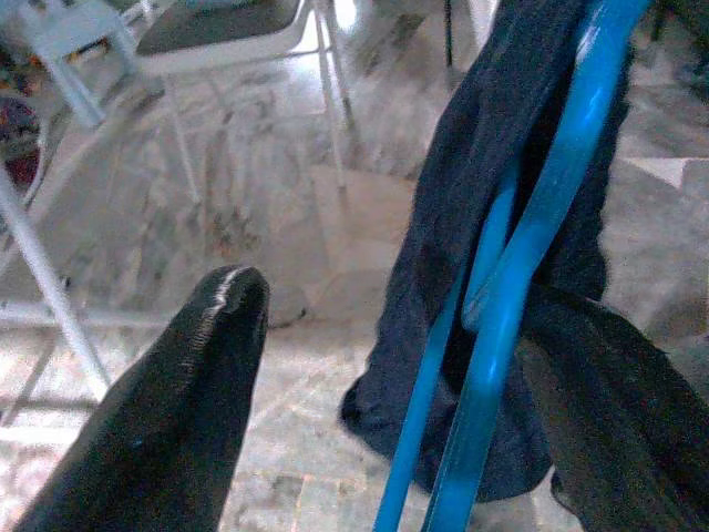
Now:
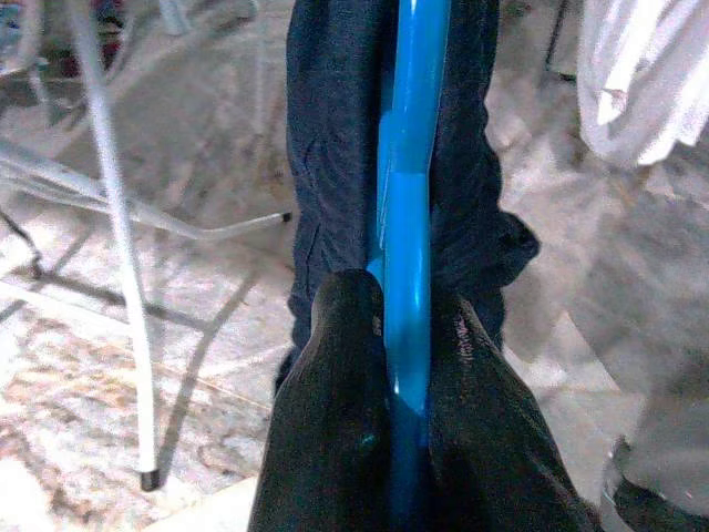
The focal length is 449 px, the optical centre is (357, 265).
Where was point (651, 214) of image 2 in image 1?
hidden
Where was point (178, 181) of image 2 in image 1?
[130, 269]
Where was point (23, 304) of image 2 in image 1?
[1, 443]
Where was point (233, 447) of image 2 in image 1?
[249, 521]
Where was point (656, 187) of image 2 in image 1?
hidden
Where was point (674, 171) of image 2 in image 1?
hidden
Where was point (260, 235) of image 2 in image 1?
hidden
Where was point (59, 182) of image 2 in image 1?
[2, 316]
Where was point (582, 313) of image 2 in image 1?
hidden
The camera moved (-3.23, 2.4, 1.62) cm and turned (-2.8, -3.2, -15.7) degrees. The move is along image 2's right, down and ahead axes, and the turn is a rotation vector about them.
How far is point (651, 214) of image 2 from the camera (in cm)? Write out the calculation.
Match in image 1: hidden, so can't triangulate
Depth: about 102.3 cm
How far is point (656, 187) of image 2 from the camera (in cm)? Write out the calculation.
Match in image 1: hidden, so can't triangulate
Depth: about 106.9 cm
